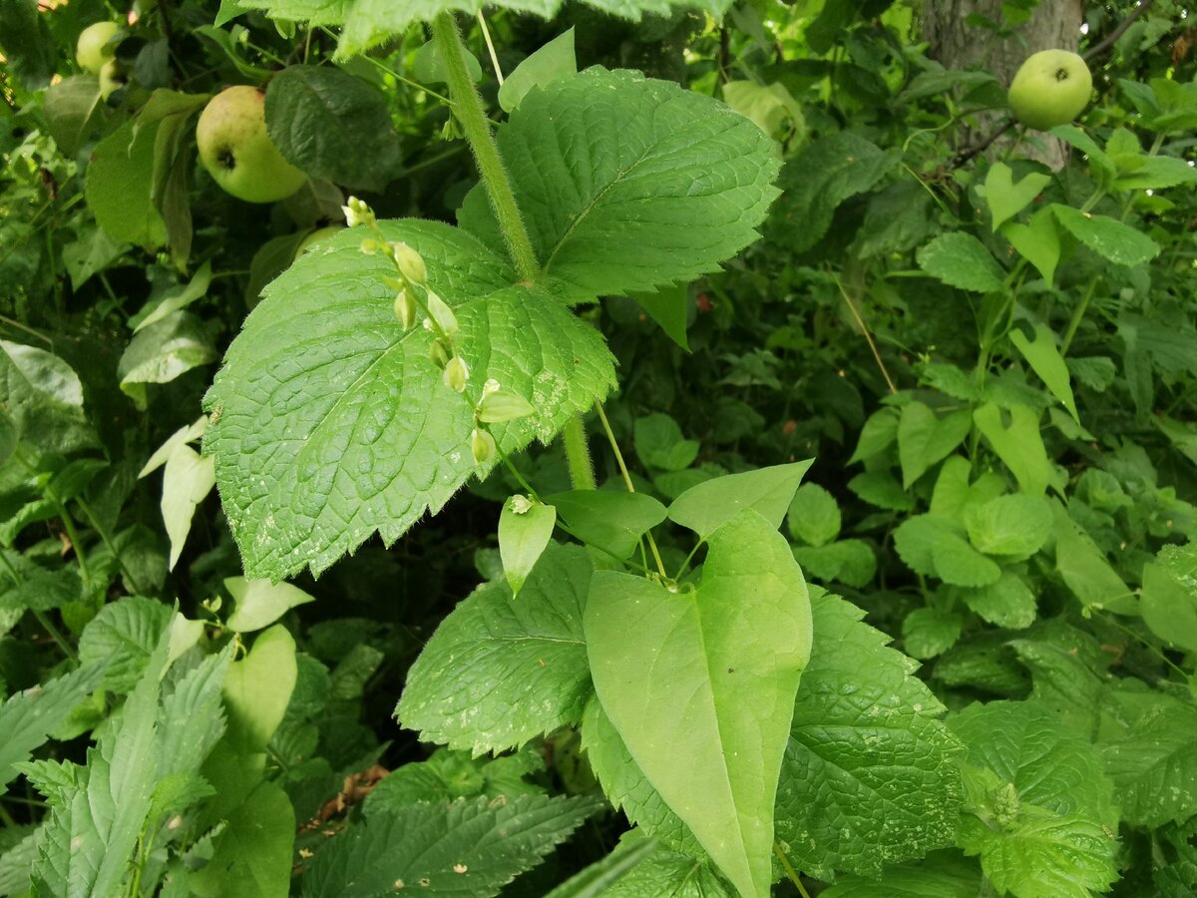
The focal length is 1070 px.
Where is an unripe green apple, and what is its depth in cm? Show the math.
Position in the image: (244, 148)
Edge pixels: (214, 97), (274, 200)
Size in the image = sqrt((274 - 214)^2 + (200 - 97)^2) = 119 px
Actual size: about 5.5 cm
Distance from the camera = focal length * actual size / size in the image = 1070 * 5.5 / 119 = 49.5 cm
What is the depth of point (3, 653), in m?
0.544
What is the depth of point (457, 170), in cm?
59.0
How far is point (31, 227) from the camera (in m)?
0.608
